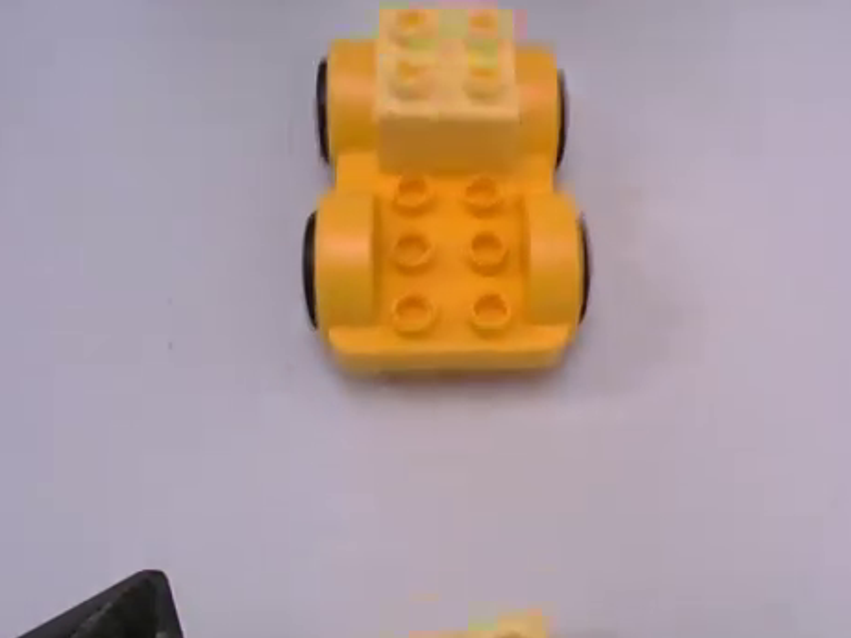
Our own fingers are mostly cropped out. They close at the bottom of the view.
- offset to the orange-yellow wheeled chassis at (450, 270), gripper frame: left 0.7 inches / up 0.7 inches / forward 3.2 inches
